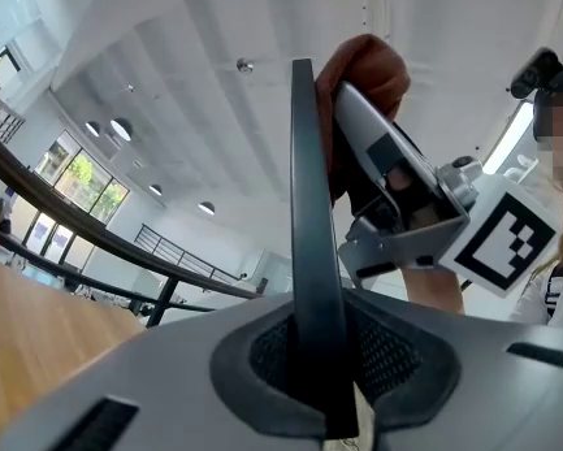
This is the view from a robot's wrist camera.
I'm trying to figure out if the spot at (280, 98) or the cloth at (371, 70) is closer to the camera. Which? The cloth at (371, 70)
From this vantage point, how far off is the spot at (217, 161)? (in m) 5.21m
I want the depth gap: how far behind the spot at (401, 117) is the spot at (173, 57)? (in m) 0.78m
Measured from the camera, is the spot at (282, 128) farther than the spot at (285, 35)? Yes
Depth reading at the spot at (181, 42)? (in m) 2.44m
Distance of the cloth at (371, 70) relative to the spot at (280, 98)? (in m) 3.25m
